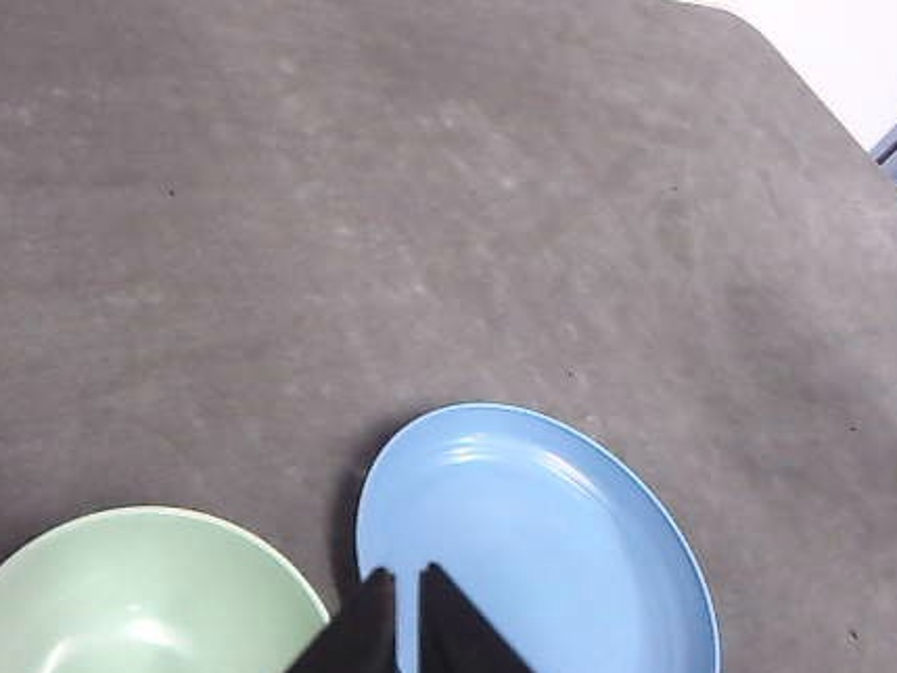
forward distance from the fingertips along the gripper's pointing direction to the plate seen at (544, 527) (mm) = 339
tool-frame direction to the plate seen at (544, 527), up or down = down
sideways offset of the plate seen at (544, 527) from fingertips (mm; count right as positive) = +71
